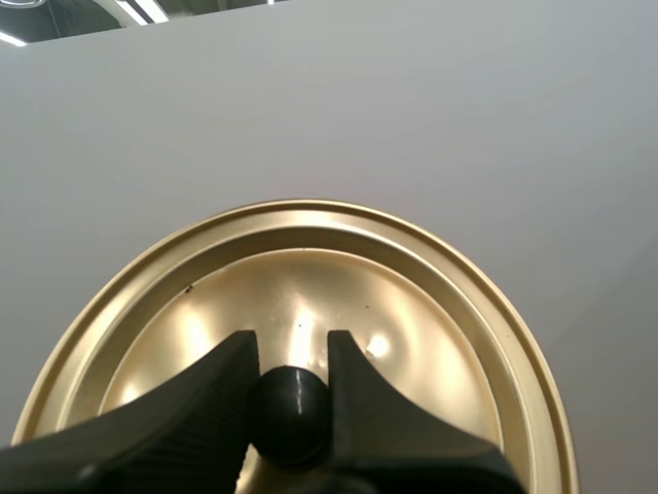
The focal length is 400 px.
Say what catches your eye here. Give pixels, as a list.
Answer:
- lid (432, 310)

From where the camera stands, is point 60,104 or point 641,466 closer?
point 60,104

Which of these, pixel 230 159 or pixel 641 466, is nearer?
pixel 230 159

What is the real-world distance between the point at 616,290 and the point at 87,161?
2.152ft

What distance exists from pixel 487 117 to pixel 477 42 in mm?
82

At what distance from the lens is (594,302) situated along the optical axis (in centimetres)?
52.0

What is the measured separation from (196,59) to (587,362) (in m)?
0.62

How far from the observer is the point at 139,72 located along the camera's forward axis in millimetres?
406

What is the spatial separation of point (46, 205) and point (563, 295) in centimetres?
61.9

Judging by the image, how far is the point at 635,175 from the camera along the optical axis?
0.49m

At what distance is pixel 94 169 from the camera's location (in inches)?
16.56

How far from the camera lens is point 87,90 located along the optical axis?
40.4 centimetres

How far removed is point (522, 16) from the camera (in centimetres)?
44.4

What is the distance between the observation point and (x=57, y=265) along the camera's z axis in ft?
1.43

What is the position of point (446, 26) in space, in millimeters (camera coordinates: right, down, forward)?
(121, -241, 434)

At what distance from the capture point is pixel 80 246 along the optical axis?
435 mm

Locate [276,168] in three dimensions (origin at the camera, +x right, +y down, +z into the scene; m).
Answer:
(-0.066, -0.086, 0.442)
